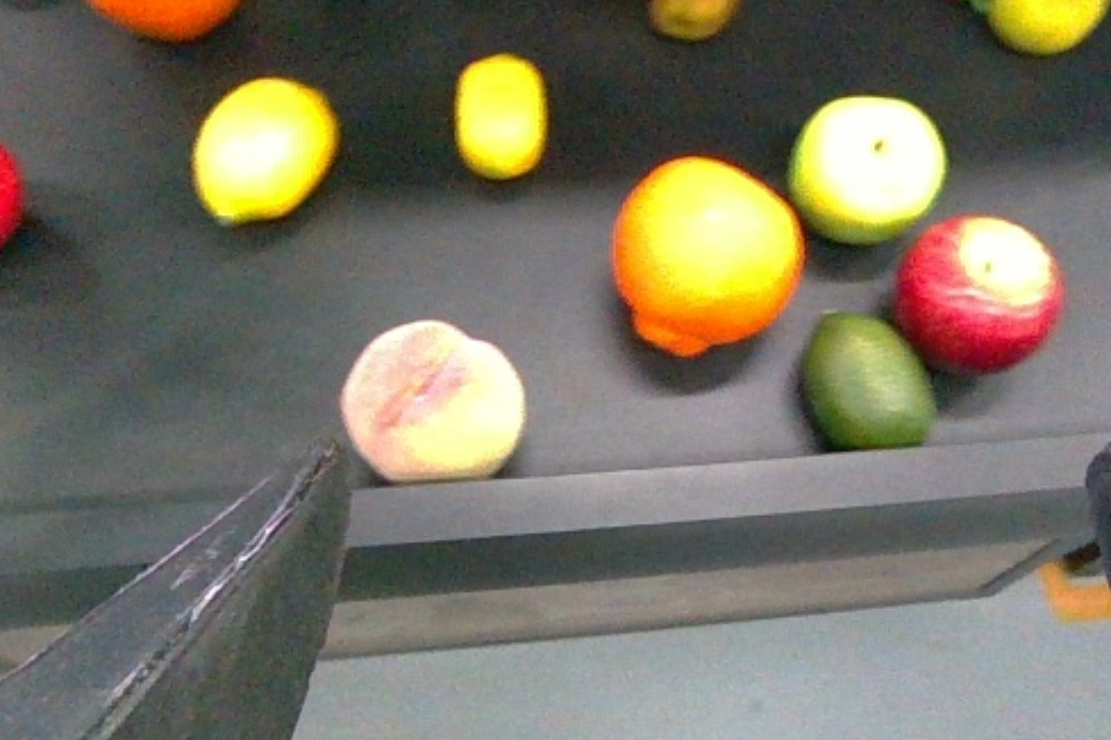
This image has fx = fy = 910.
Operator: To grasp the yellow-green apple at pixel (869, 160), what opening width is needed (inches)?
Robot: About 3.3 inches.
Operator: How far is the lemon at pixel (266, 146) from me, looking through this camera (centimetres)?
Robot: About 47.2 centimetres.
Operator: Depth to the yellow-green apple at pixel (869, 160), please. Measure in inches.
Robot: About 18.7 inches.
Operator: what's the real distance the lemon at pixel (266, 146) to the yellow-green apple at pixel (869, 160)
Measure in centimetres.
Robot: About 31.5 centimetres.
